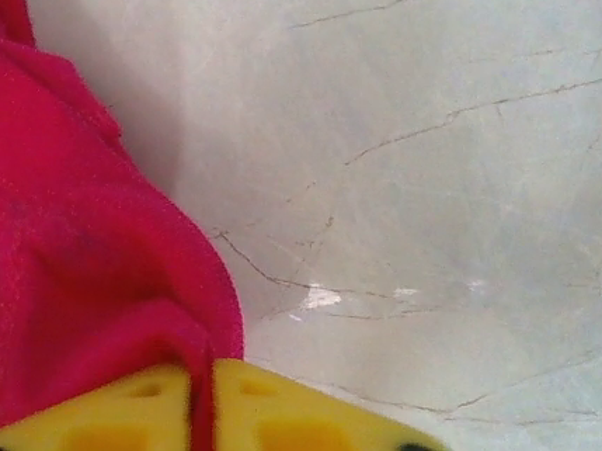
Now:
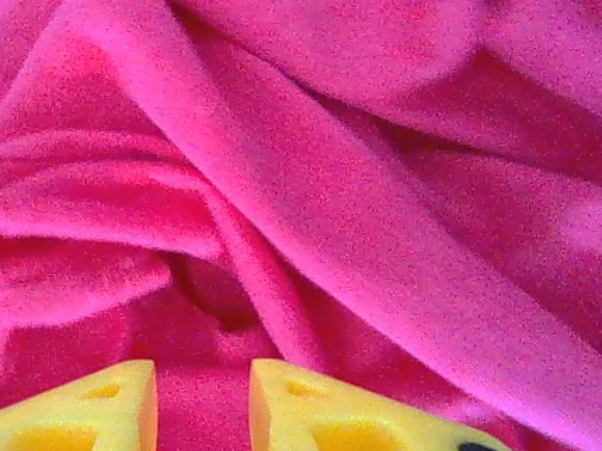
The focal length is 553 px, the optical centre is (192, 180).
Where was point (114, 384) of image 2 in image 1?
on the gripper
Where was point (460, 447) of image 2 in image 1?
on the gripper
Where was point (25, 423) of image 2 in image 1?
on the gripper
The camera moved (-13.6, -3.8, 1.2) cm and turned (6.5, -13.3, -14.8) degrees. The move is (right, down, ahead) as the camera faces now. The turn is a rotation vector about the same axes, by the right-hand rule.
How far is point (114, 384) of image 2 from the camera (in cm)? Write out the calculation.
In image 1: it moves with the camera, so can't triangulate
Depth ≈ 8.1 cm
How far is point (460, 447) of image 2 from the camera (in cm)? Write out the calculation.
In image 1: it moves with the camera, so can't triangulate
Depth ≈ 6.2 cm
